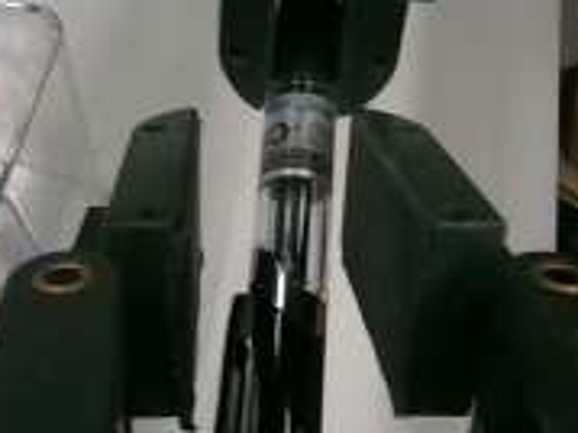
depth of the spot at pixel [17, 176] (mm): 139
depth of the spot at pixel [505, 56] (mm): 266
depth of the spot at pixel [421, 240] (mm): 81
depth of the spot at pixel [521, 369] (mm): 72
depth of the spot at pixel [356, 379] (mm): 215
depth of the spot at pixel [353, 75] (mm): 116
